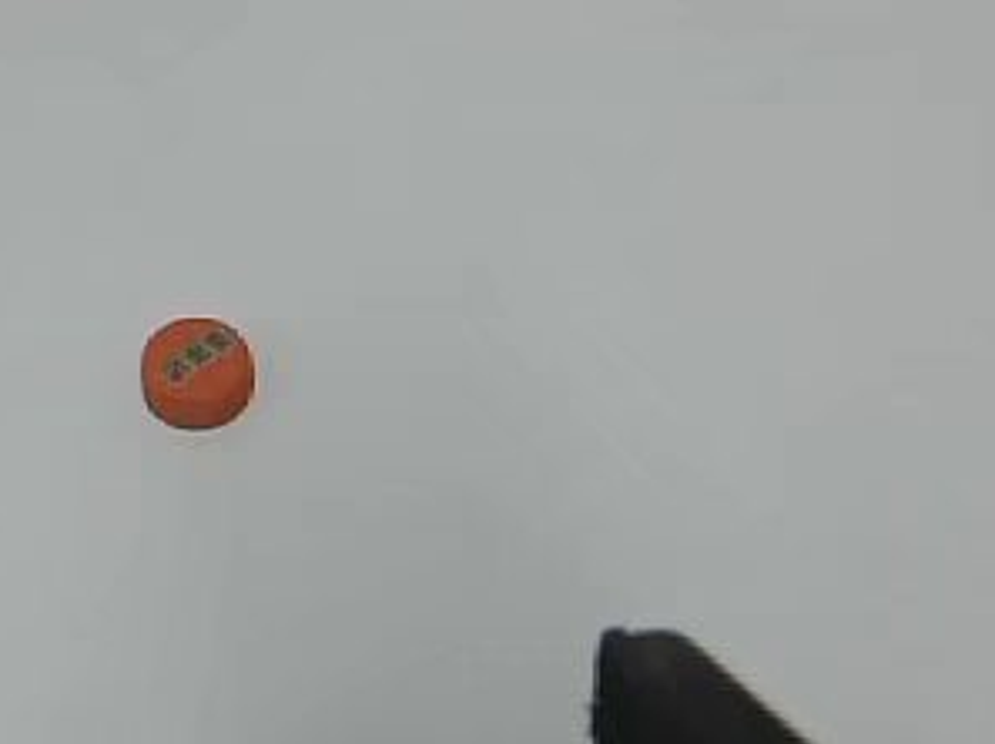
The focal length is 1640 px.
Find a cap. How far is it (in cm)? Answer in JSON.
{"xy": [199, 373], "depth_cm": 40.7}
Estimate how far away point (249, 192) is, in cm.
45.6
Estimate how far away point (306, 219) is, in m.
0.45
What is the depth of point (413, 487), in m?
0.40
